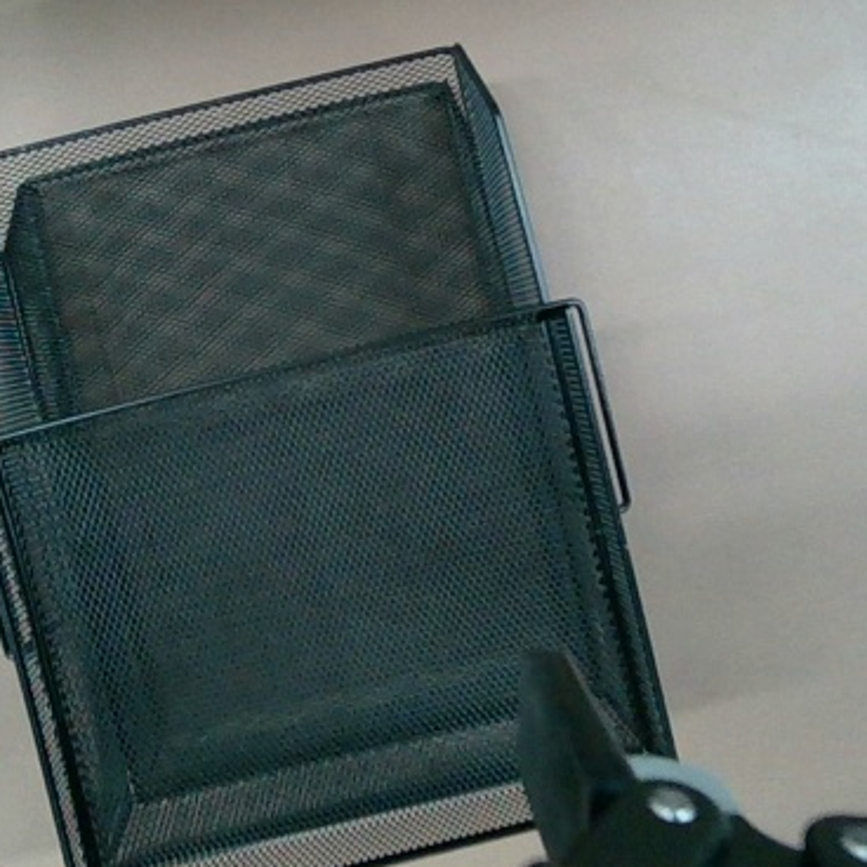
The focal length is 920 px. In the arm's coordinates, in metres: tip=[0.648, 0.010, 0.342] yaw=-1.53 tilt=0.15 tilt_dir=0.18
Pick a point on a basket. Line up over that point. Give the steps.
Basket: pixel (276, 585)
Spot straight below the gripper: (311, 470)
Offset right in the image ≈ -0.019 m
Offset up in the image ≈ -0.059 m
Image right, in the arm's axes = (cos(yaw), sin(yaw)) = (cos(-1.53), sin(-1.53)) = (0.041, -0.999)
Image up, in the arm's axes = (-sin(yaw), cos(yaw)) = (0.999, 0.041)
Move = offset right × image right + offset up × image up = -0.019 × (0.041, -0.999) + (-0.059) × (0.999, 0.041) = (-0.060, 0.017) m
Target = tip + move = (0.648, 0.010) + (-0.060, 0.017) = (0.588, 0.027) m
Distance to move = √((-0.060)² + 0.017²) = 0.062 m
Lined up already (within 0.02 m)? 0.062 ≥ 0.02, so no
